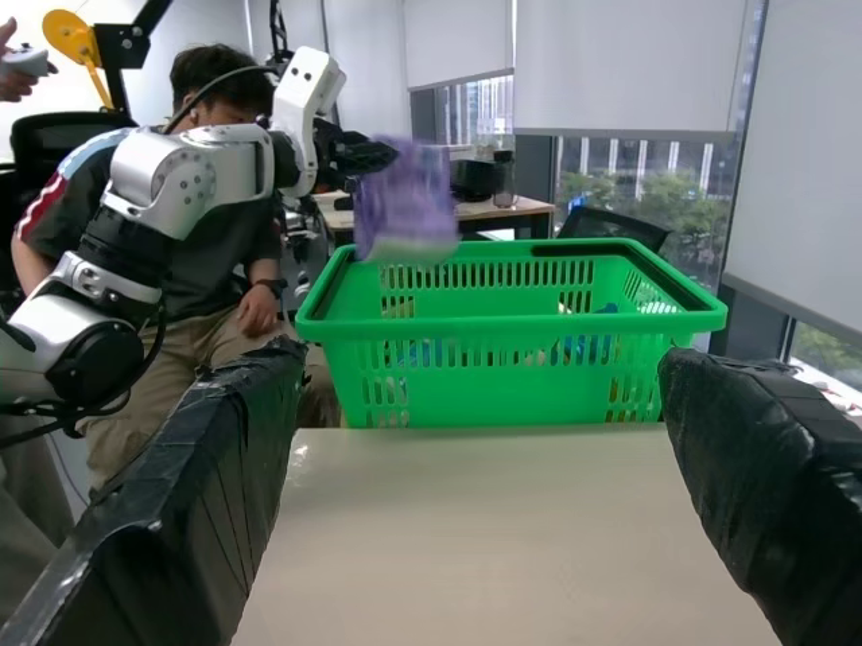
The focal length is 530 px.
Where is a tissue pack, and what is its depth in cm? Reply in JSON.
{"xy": [404, 199], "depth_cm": 55.8}
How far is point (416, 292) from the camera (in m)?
0.722
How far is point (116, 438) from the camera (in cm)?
94.8
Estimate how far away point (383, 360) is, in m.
0.498
